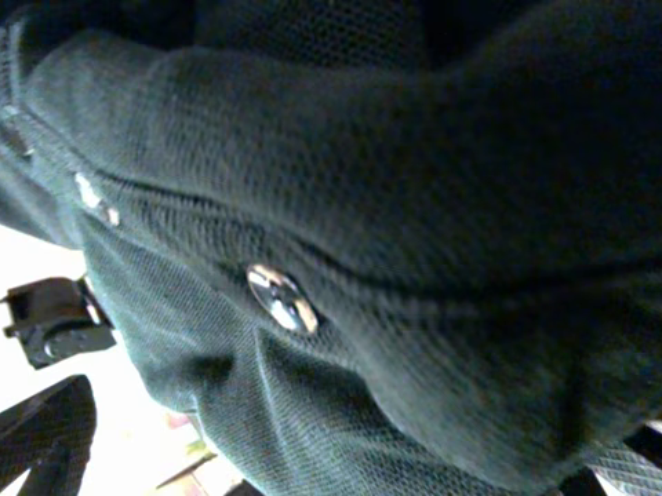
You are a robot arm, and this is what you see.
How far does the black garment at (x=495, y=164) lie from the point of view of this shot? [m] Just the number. 0.054
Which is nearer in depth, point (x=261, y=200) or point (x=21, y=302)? point (x=261, y=200)
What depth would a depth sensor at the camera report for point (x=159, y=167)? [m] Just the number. 0.074
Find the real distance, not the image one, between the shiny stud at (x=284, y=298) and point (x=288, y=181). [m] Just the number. 0.019
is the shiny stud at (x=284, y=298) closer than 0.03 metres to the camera No
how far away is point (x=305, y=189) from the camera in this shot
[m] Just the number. 0.061
